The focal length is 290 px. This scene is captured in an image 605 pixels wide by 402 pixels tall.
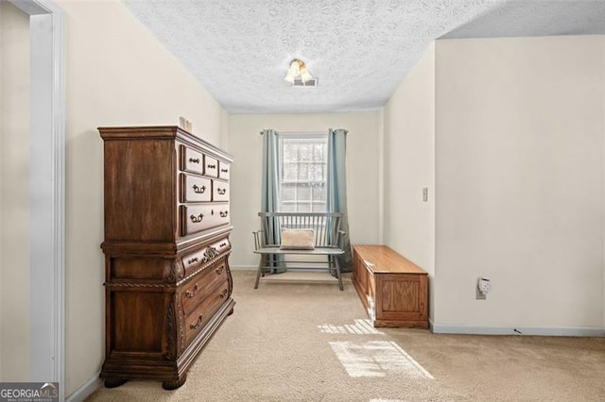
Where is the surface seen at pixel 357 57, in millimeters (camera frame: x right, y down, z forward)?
(538, -1403, 2801)

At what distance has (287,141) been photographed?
4.71 m

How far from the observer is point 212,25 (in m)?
2.27

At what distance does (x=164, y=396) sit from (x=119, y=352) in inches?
15.1

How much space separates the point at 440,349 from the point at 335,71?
2.80 meters

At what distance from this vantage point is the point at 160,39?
246 centimetres

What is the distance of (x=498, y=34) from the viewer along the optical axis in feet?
7.93

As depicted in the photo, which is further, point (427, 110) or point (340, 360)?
point (427, 110)

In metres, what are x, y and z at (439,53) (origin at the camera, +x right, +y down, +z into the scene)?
(1.19, -1.29, 2.50)

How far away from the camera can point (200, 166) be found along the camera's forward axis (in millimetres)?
2100

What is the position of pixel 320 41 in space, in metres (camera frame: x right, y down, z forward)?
(0.16, -1.39, 2.50)

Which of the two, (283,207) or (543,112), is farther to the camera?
(283,207)

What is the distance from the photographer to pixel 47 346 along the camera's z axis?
145 centimetres

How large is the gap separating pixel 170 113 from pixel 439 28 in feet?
8.07

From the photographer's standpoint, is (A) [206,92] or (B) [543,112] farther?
(A) [206,92]

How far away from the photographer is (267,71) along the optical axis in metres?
3.09

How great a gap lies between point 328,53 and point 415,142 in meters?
1.25

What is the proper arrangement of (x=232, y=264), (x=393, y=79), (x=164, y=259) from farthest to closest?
(x=232, y=264) > (x=393, y=79) > (x=164, y=259)

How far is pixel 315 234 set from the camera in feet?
14.9

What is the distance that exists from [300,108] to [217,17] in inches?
90.1

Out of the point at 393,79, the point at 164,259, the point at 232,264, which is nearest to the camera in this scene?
the point at 164,259

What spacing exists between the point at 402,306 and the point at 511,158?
160 centimetres

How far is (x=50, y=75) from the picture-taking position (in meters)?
1.46
